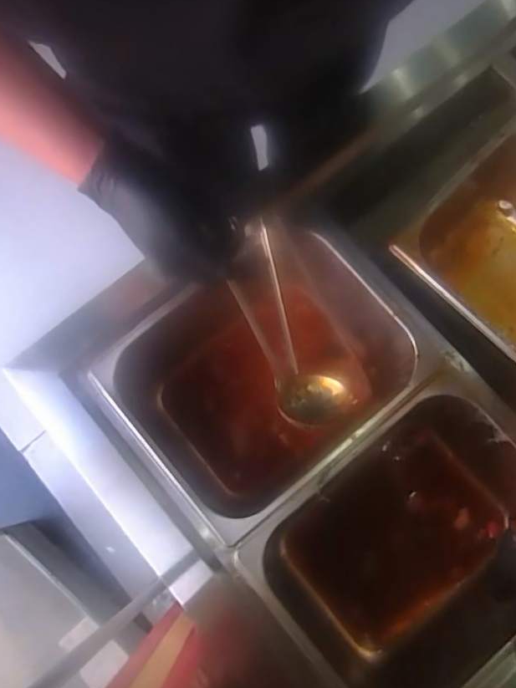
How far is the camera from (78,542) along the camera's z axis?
123.5 centimetres

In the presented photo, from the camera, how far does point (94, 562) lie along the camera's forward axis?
1.219 metres

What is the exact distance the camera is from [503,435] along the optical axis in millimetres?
542

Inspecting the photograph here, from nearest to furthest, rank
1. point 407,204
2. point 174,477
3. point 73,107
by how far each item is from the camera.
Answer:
point 73,107
point 174,477
point 407,204

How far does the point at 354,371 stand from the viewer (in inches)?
26.60

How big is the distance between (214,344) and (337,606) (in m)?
0.381

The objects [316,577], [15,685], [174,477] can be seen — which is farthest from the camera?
[15,685]

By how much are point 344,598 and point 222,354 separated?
1.178 ft

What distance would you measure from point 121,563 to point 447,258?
103.0 centimetres

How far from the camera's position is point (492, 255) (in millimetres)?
760

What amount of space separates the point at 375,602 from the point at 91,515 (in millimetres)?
898

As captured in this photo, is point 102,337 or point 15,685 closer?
point 102,337

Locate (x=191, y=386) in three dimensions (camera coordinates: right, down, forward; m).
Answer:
(-0.091, 0.061, 0.715)

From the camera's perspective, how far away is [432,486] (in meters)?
0.671

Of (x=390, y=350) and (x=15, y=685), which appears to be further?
(x=15, y=685)

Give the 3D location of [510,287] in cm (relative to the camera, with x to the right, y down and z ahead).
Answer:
(37.0, -8.1, 74.4)

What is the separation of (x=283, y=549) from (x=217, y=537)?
150 millimetres

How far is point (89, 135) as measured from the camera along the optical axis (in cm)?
41.9

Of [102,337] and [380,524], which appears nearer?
[102,337]

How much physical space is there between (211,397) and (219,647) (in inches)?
12.89

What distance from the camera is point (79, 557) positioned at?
1.213 m

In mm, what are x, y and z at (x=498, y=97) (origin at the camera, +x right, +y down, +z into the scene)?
(330, -337, 717)

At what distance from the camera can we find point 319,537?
64.0 centimetres
